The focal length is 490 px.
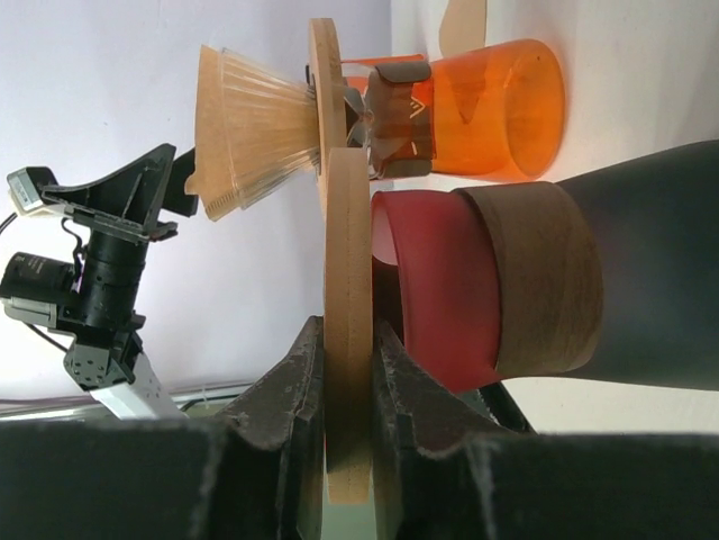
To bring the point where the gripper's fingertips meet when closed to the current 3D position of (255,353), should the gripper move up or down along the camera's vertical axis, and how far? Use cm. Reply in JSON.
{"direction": "down", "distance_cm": 15.0}

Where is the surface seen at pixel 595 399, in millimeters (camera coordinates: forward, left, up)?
(273, -133, -73)

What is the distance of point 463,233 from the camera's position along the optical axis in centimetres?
14.5

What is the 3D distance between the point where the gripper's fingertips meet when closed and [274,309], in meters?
0.81

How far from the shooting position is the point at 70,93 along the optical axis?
0.73 m

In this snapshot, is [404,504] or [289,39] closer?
[404,504]

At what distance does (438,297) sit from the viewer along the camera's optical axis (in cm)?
13.7

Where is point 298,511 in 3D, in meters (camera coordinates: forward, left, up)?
(0.059, 0.008, -0.029)

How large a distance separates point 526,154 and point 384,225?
18.1 cm

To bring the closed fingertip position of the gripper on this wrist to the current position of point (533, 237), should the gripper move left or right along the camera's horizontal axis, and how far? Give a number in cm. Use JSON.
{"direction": "right", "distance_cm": 5.4}

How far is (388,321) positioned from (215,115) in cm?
17.4

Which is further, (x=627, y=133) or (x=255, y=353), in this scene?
(x=255, y=353)

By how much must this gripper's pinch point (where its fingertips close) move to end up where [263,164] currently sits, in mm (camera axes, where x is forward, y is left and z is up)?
(124, 52, 76)

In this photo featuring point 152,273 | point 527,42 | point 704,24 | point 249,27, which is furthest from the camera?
point 152,273

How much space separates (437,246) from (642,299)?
0.210 ft

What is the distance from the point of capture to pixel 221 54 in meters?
0.26

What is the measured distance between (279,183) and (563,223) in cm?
18.8

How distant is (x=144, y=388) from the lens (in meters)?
0.59

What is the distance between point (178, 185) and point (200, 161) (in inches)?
12.05

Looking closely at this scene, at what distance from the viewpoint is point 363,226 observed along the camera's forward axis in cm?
12.1

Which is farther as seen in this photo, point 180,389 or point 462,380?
point 180,389

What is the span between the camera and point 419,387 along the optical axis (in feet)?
0.30

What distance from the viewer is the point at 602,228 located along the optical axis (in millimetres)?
149

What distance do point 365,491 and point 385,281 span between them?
5.7cm

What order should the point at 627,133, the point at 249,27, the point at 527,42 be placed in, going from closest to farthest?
the point at 627,133, the point at 527,42, the point at 249,27

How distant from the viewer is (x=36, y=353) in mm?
883

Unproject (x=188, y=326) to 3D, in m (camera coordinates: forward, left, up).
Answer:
(0.922, 0.328, -0.108)
